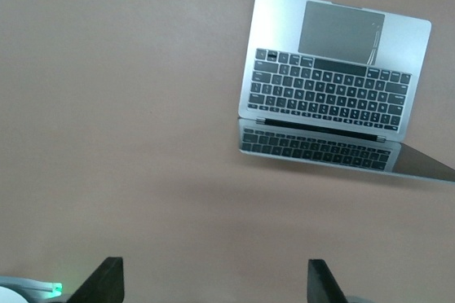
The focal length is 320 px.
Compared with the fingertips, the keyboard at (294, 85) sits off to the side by 0.109 m to the right.
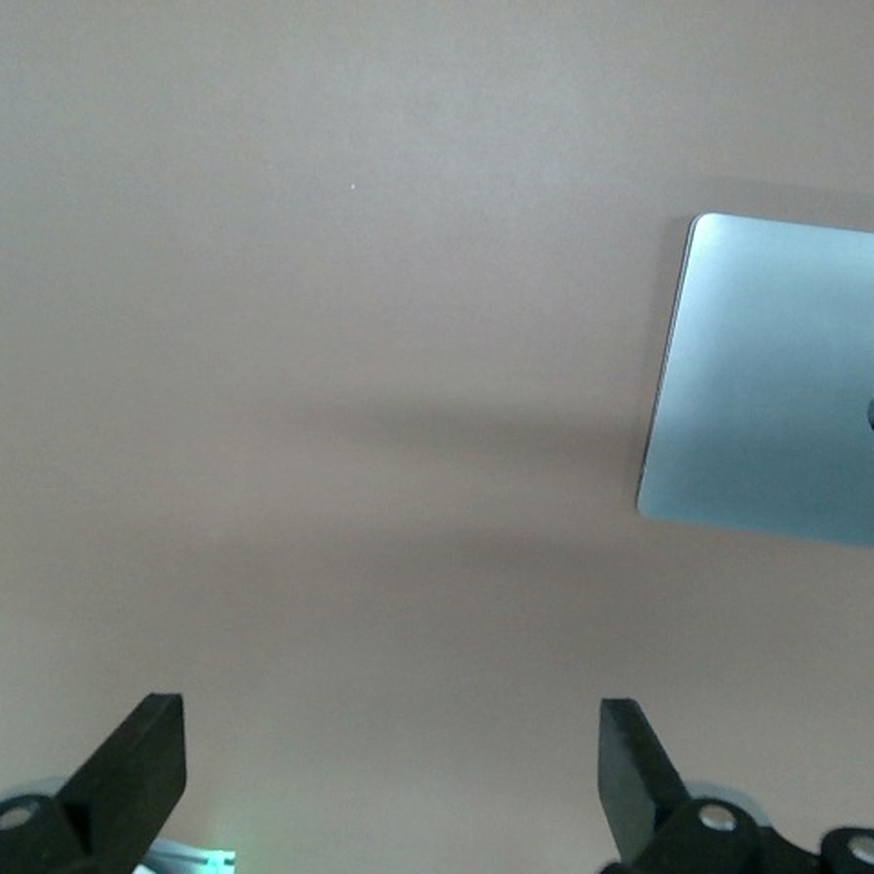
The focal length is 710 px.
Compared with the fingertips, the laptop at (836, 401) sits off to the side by 0.279 m to the right.
